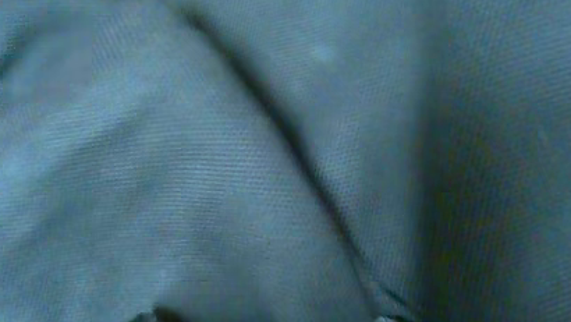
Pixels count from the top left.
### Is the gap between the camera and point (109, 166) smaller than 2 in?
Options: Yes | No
No

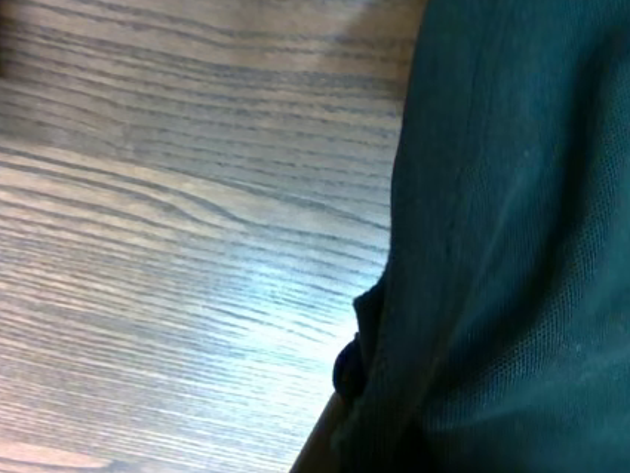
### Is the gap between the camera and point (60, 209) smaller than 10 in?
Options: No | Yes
Yes

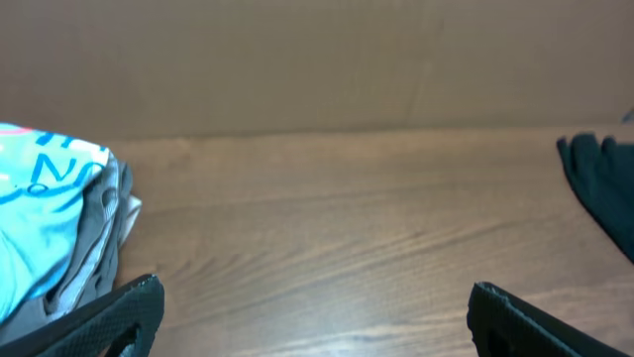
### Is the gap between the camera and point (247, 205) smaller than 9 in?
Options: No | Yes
No

